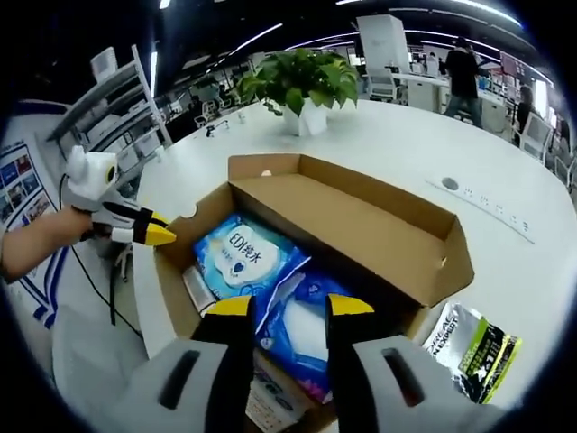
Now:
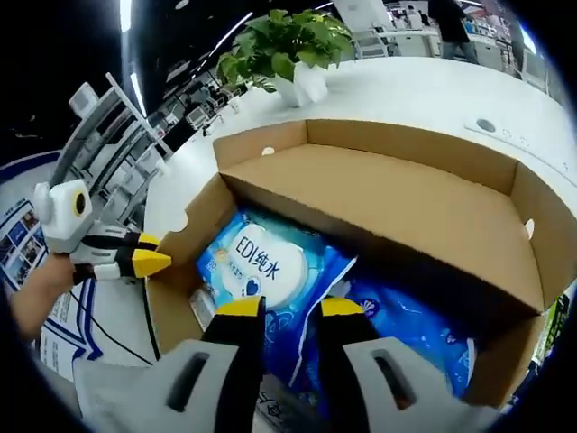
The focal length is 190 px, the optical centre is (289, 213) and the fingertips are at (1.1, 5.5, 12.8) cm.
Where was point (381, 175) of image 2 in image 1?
[343, 211]
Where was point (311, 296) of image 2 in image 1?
[278, 276]
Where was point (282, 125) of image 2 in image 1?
[282, 156]
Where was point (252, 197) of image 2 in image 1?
[249, 205]
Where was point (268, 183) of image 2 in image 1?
[264, 199]
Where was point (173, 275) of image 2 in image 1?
[173, 250]
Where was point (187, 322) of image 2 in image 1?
[179, 288]
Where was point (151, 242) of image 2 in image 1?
[162, 220]
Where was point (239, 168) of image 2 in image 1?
[243, 181]
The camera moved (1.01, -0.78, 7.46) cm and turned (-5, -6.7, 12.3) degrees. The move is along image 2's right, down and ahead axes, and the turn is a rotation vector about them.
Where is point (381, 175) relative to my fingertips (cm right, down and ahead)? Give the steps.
In image 1: (343, 211)
Lens distortion: too large to triangulate
Depth ≈ 14.0 cm
Right of the camera ≈ 7.6 cm
Down from the camera ≈ -3.1 cm
Offset = (right, down, depth) - fingertips = (7.6, -3.1, 14.0) - (1.1, 5.5, 12.8) = (6.5, -8.6, 1.2) cm
Between the fingers? no
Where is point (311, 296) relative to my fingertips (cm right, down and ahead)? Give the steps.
In image 1: (278, 276)
Lens distortion: too large to triangulate
Depth ≈ 11.3 cm
Right of the camera ≈ 1.4 cm
Down from the camera ≈ 5.3 cm
Offset = (right, down, depth) - fingertips = (1.4, 5.3, 11.3) - (1.1, 5.5, 12.8) = (0.3, -0.2, -1.5) cm
Between the fingers? yes
